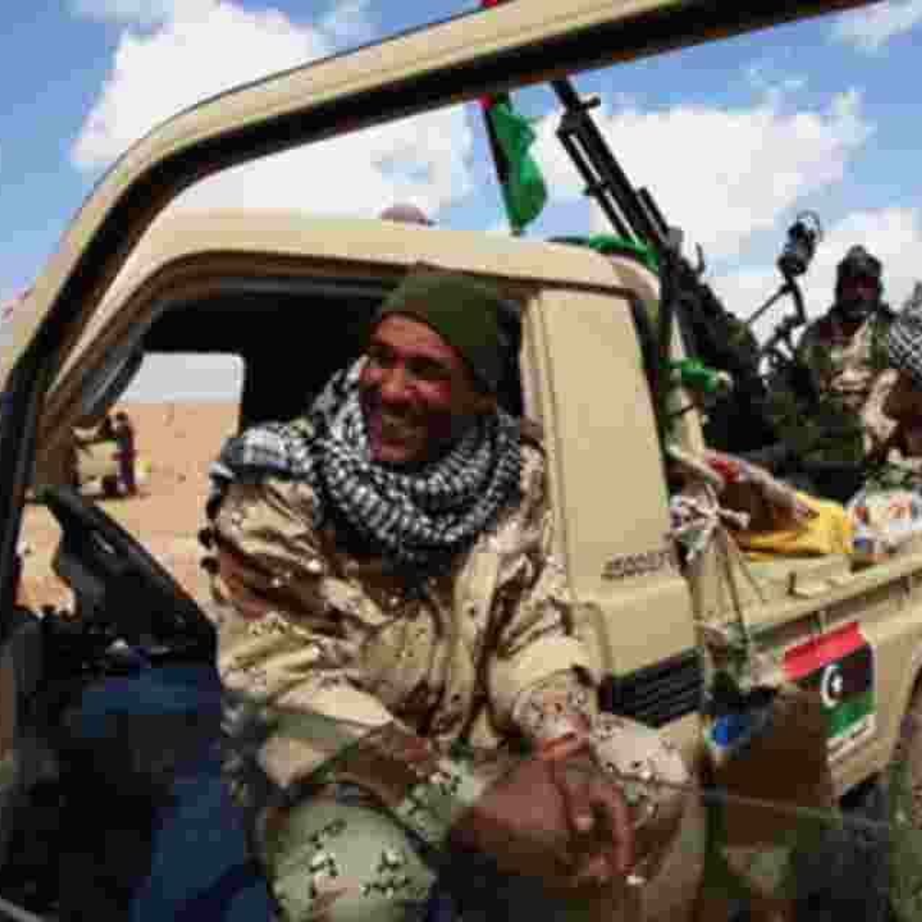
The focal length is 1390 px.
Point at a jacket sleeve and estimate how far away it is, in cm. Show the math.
Location: (314, 664)
Edge pixels: (221, 502), (432, 842)
Size in the image = √((432 - 221)² + (842 - 502)²) = 400 px
Real size ≈ 58.7 cm
Distance = focal length · real size / size in the image = 1390 · 58.7 / 400 = 204.0 cm
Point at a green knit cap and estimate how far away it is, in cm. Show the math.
Location: (461, 319)
Edge pixels: (402, 280), (517, 359)
Size in the image = √((517 - 402)² + (359 - 280)²) = 140 px
Real size ≈ 23.4 cm
Distance = focal length · real size / size in the image = 1390 · 23.4 / 140 = 232.3 cm
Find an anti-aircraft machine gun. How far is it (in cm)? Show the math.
Location: (693, 294)
Edge pixels: (558, 81), (791, 466)
Size in the image = √((791 - 558)² + (466 - 81)²) = 450 px
Real size ≈ 140.4 cm
Distance = focal length · real size / size in the image = 1390 · 140.4 / 450 = 433.7 cm
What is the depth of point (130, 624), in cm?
303.0
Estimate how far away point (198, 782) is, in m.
1.799
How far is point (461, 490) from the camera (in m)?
2.341
